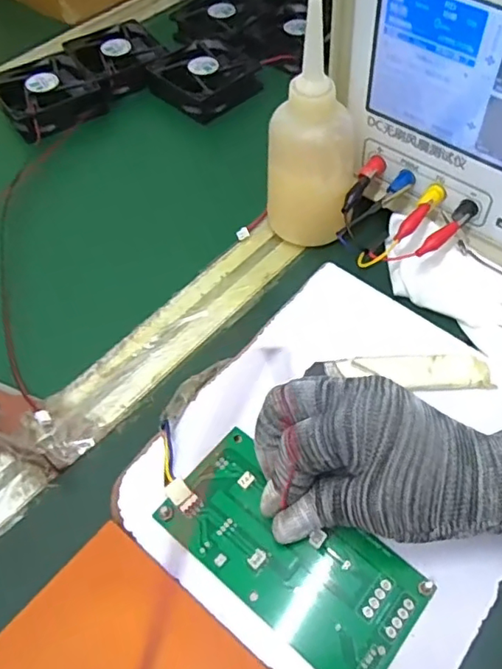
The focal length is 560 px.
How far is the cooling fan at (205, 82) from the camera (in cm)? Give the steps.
Edge pixels: (164, 101), (246, 55)
Physical size: about 8.9 cm
Apparent size = sqrt((246 - 164)^2 + (101 - 55)^2) = 94 px
Distance = focal length * physical size / apparent size = 560 * 8.9 / 94 = 53.0 cm
